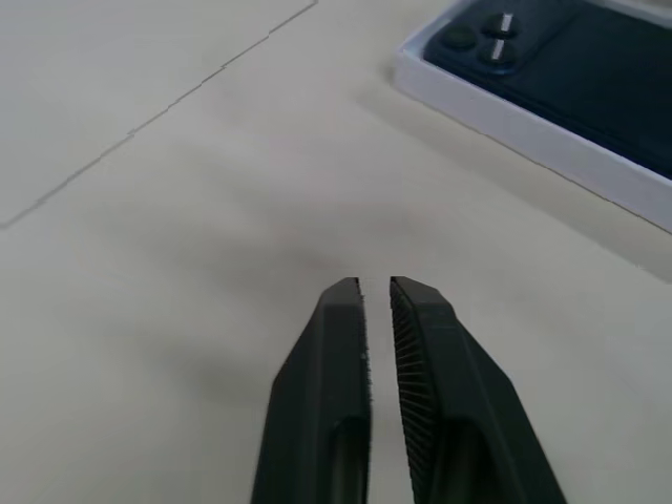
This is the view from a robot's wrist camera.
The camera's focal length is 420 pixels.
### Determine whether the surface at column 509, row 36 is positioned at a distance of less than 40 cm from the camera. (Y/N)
Y

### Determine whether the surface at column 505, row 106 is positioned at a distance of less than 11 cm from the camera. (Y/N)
N

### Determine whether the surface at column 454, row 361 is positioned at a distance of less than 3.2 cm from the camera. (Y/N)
N

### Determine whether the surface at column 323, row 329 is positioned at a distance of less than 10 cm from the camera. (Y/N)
Y

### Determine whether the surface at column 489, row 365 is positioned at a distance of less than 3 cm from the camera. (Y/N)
N

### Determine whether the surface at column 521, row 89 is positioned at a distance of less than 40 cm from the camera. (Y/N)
Y

